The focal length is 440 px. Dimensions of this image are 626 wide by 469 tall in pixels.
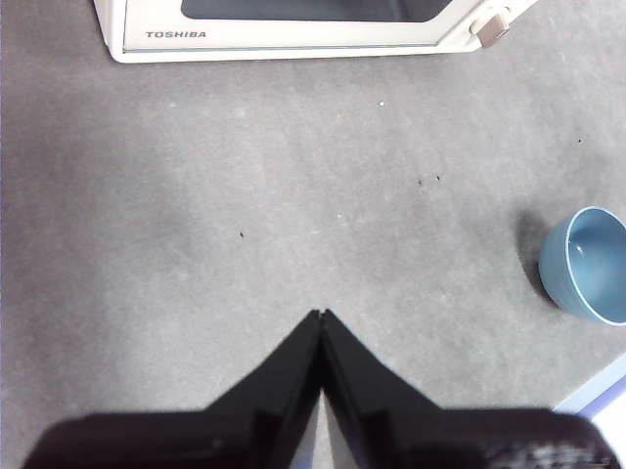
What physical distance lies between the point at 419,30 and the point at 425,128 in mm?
95

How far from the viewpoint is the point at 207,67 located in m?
0.374

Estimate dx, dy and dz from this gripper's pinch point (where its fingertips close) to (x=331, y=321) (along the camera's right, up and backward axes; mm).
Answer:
(2, 6, 3)

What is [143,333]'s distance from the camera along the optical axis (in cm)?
30.6

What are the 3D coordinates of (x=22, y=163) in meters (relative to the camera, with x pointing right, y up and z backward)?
(-0.200, 0.048, -0.300)

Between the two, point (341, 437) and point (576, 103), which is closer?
point (341, 437)

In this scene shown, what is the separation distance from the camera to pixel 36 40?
322 mm

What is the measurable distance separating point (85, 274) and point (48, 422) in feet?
0.306

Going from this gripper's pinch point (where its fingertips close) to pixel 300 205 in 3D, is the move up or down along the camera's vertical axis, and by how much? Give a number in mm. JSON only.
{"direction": "up", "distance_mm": 55}

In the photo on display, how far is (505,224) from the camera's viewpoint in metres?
0.477

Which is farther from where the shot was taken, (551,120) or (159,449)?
(551,120)

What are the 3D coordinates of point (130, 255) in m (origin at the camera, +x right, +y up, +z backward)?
(-0.134, -0.014, -0.314)

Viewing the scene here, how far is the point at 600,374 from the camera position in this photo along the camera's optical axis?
48.3 centimetres

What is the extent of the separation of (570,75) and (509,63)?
113mm

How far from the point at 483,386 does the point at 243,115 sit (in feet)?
1.073

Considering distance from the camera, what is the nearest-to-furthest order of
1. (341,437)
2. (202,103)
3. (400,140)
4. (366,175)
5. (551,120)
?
(341,437) → (202,103) → (366,175) → (400,140) → (551,120)

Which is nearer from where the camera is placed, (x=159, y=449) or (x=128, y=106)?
(x=159, y=449)

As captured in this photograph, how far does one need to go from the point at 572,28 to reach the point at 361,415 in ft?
2.373

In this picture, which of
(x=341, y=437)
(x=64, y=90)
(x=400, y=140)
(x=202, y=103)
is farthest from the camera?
(x=400, y=140)

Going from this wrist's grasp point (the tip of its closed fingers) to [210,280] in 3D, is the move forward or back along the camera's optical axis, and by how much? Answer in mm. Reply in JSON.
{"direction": "forward", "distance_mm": 210}

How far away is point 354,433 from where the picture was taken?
0.255 feet

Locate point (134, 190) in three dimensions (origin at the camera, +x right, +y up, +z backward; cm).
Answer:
(-13.6, 3.3, -32.6)

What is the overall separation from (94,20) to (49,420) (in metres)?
0.289

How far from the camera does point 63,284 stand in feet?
0.961

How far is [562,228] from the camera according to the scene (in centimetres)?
44.7

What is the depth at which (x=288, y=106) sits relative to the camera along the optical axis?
39.7 centimetres

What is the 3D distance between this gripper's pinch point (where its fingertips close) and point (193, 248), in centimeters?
23.2
